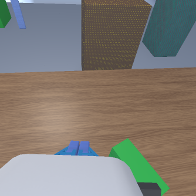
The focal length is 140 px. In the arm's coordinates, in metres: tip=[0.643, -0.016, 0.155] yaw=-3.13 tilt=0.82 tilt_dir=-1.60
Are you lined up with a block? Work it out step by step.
Block: at (137, 164)
Where the gripper would land, going straight down: (80, 179)
Error right in the image ≈ 0.084 m
Error up in the image ≈ 0.014 m
Image right, in the arm's axes = (cos(yaw), sin(yaw)) = (cos(-3.13), sin(-3.13)) = (-1.000, -0.012)
Image up, in the arm's axes = (-sin(yaw), cos(yaw)) = (0.012, -1.000)
Move = error right × image right + error up × image up = 0.084 × (-1.000, -0.012) + 0.014 × (0.012, -1.000) = (-0.084, -0.015) m
Target = tip + move = (0.643, -0.016) + (-0.084, -0.015) = (0.559, -0.031) m
Length of the move = √((-0.084)² + (-0.015)²) = 0.085 m
Lined up (within 0.02 m)? 0.085 ≥ 0.02, so no
